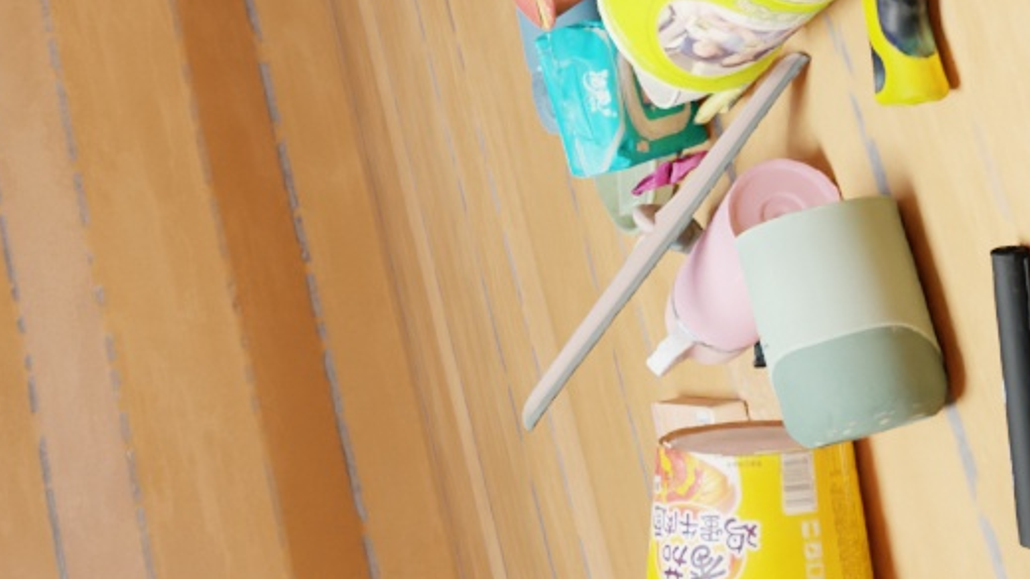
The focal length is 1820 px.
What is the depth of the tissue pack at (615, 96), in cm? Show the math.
Opposite edges: (591, 19), (640, 166)
Real size parallel to the image plane ≈ 9.6 cm
Size in pixels = √((640 − 591)² + (166 − 19)²) = 155 px
Depth = focal length × real size / size in pixels = 1820 × 9.6 / 155 = 112.7 cm
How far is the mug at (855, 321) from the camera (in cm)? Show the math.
Opposite edges: (807, 209), (876, 435)
Real size parallel to the image plane ≈ 11.5 cm
Size in pixels = √((876 − 807)² + (435 − 209)²) = 236 px
Depth = focal length × real size / size in pixels = 1820 × 11.5 / 236 = 88.7 cm
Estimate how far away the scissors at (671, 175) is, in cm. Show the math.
Opposite edges: (631, 191), (703, 159)
Real size parallel to the image plane ≈ 5.0 cm
Size in pixels = √((703 − 631)² + (191 − 159)²) = 79 px
Depth = focal length × real size / size in pixels = 1820 × 5.0 / 79 = 115.2 cm
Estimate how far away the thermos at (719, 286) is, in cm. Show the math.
Opposite edges: (790, 159), (664, 374)
Real size parallel to the image plane ≈ 14.1 cm
Size in pixels = √((790 − 664)² + (374 − 159)²) = 249 px
Depth = focal length × real size / size in pixels = 1820 × 14.1 / 249 = 103.1 cm
